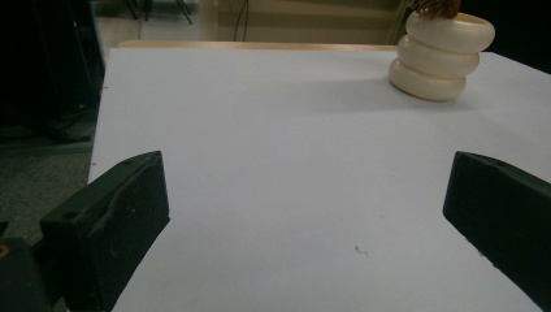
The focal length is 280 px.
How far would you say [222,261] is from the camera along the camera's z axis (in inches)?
6.38

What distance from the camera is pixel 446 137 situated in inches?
12.35

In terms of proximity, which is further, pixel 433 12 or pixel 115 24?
pixel 115 24

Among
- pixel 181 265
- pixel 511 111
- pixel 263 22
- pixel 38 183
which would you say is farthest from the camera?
pixel 263 22

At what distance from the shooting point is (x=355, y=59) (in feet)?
1.612

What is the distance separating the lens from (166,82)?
12.86 inches

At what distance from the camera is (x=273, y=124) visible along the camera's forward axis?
0.286 m

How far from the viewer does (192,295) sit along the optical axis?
146 mm

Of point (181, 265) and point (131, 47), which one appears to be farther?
point (131, 47)

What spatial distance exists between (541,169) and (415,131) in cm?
12.7

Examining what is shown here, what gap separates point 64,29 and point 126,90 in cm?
118.8

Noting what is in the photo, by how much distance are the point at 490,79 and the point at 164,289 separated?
0.600 m

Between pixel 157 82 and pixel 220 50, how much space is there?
14.4 centimetres

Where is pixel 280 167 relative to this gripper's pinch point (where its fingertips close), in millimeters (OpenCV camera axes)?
(-6, 7, 122)

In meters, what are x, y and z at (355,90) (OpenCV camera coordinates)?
(0.108, -0.089, 0.381)

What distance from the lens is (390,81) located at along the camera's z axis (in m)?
0.426

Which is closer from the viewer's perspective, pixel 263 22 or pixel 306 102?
pixel 306 102

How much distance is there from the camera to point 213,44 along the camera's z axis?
1.662 ft

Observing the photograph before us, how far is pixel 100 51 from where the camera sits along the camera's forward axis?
4.490ft

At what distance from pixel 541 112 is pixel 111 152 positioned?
0.557 m

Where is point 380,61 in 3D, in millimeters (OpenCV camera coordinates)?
(185, -167, 496)

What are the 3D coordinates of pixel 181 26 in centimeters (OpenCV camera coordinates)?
(-93.3, -128.4, 278.0)

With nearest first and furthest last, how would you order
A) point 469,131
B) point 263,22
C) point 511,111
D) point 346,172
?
point 346,172 → point 469,131 → point 511,111 → point 263,22

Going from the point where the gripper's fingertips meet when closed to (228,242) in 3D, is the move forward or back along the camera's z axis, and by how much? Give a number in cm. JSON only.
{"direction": "forward", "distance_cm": 6.1}

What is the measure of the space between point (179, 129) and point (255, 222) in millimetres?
124

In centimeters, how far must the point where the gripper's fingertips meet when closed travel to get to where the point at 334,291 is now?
8.9

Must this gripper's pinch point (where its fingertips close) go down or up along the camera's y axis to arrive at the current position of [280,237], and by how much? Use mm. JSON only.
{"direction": "down", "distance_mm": 50}
